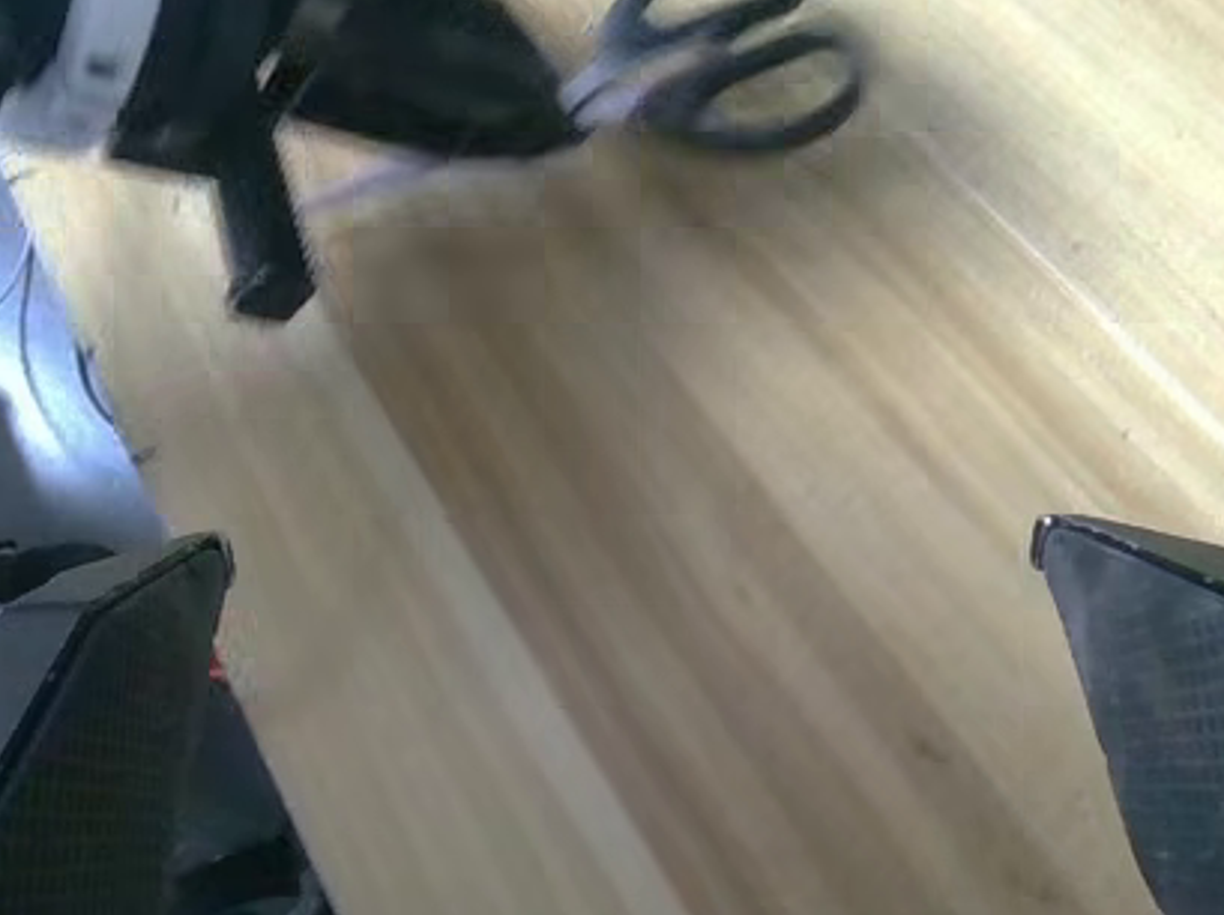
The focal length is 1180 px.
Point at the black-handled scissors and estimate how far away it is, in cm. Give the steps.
Location: (713, 49)
Edges: (606, 16), (862, 65)
Size in the image = sqrt((862 - 606)**2 + (65 - 16)**2) = 261 px
Actual size ~ 6.7 cm
Distance from the camera = focal length * actual size / size in the image = 1180 * 6.7 / 261 = 30.3 cm
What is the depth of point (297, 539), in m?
0.27
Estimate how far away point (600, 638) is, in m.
0.25
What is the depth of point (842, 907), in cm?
22.0
